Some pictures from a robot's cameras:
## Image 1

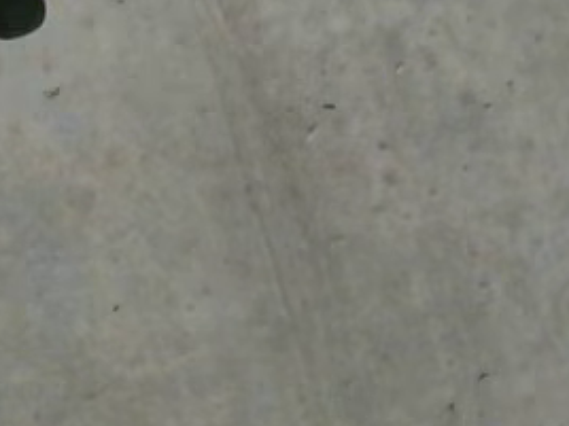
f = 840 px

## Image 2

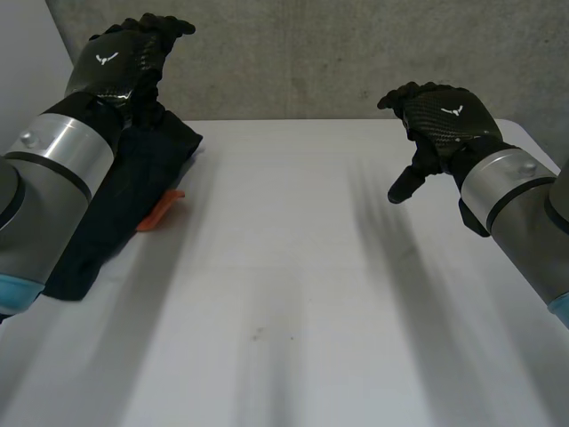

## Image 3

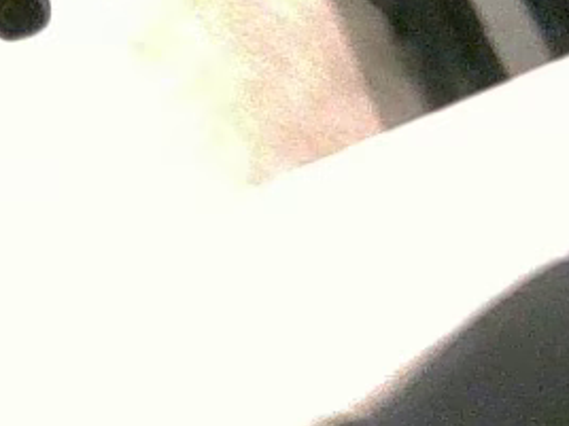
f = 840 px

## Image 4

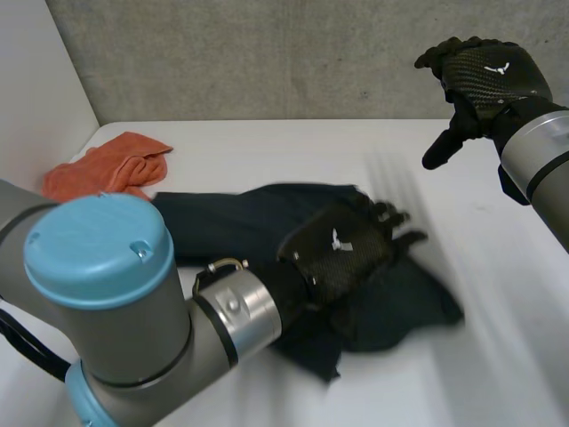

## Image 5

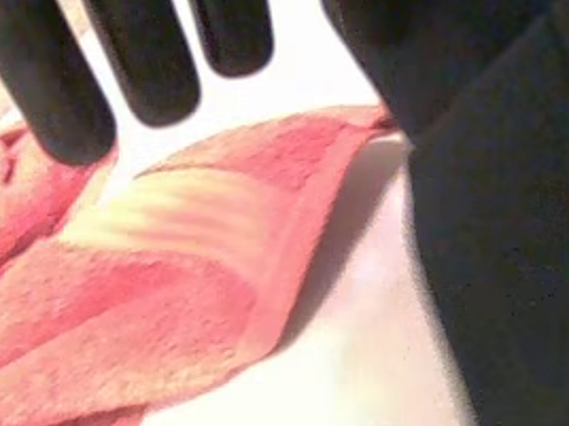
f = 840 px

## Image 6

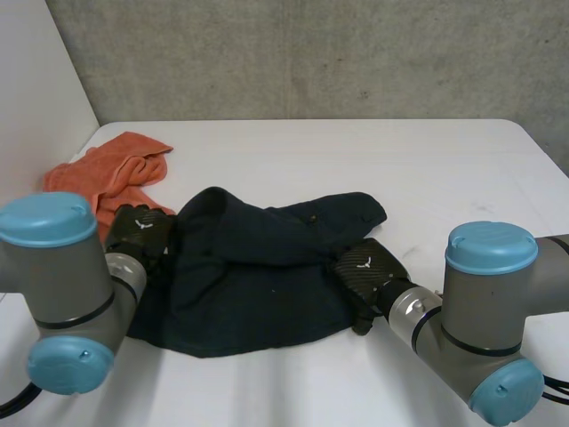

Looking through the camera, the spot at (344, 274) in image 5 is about two hundred thirty-six millimetres away.
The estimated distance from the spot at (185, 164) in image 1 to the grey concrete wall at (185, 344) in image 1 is one hundred forty-one millimetres.
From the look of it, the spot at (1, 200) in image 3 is nine hundred six millimetres from the camera.
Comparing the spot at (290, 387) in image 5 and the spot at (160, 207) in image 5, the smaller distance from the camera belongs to the spot at (290, 387) in image 5.
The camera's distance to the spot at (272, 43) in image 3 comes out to one thousand four hundred forty-three millimetres.
